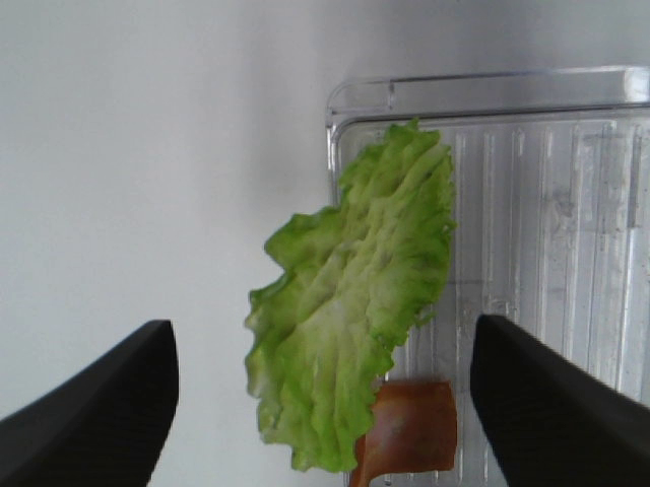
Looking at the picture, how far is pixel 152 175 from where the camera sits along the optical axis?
213mm

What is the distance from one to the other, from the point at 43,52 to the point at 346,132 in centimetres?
12.7

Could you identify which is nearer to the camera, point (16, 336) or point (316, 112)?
point (316, 112)

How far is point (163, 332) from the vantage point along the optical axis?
109 mm

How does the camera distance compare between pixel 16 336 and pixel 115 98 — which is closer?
pixel 115 98

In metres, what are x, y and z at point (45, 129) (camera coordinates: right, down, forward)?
(-0.116, -0.038, 0.212)

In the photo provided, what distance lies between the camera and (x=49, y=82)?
208mm

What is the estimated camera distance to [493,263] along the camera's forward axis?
0.21m

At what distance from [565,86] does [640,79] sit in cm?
2.8

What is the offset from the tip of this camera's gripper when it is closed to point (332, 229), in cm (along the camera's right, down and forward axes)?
(0.3, -2.9, 1.4)

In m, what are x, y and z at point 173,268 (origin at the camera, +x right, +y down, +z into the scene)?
(-0.066, 0.021, 0.221)

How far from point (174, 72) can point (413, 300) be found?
13.5 centimetres

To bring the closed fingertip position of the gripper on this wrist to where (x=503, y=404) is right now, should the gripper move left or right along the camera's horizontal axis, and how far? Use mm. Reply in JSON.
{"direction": "right", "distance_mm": 37}

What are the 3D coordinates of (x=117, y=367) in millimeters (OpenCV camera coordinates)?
(-37, 27, 92)

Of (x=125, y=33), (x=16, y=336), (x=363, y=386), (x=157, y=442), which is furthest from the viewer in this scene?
(x=16, y=336)

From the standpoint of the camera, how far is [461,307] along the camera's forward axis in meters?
0.22

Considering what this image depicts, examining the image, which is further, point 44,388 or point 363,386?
point 44,388

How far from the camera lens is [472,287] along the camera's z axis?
8.46 inches

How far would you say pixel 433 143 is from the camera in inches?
6.44

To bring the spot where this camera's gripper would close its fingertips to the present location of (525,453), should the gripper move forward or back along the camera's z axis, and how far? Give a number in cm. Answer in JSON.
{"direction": "back", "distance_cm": 2.5}

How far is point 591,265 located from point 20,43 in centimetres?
25.1

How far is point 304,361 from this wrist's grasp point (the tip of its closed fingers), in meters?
0.02

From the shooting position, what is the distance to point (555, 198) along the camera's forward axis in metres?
0.20

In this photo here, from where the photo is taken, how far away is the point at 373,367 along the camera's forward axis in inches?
7.58

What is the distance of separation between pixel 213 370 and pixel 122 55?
0.465 feet

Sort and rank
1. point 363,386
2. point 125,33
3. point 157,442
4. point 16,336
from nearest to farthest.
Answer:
point 157,442 < point 363,386 < point 125,33 < point 16,336

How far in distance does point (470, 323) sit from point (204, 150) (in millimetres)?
136
